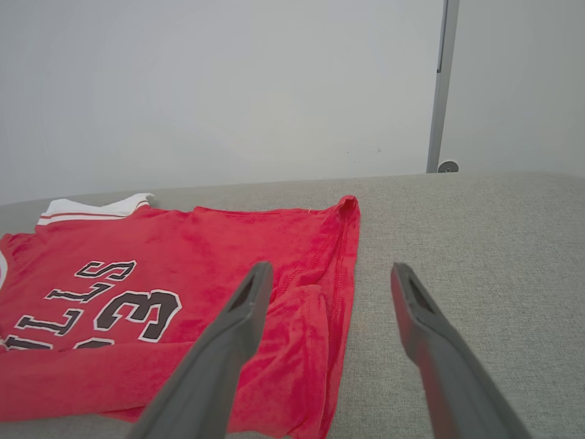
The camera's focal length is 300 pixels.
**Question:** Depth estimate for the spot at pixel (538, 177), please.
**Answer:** 0.332 meters

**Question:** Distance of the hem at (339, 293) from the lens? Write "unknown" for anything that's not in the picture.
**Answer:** 0.237 meters

